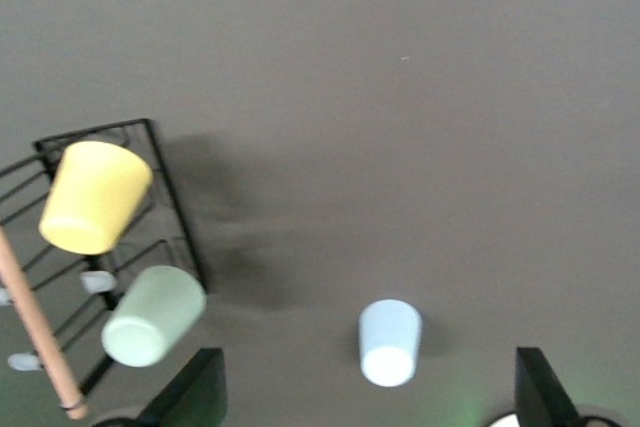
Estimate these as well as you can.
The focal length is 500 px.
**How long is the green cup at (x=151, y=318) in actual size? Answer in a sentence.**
The object referred to as the green cup at (x=151, y=318) is roughly 11 cm long.

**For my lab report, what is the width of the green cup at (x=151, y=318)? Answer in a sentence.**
A grasp on the green cup at (x=151, y=318) requires a jaw opening of about 7 cm.

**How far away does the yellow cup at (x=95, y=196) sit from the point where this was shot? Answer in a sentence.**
The yellow cup at (x=95, y=196) sits 42 cm from the camera.

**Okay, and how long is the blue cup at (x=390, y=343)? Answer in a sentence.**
Physically, the blue cup at (x=390, y=343) is about 10 cm in length.

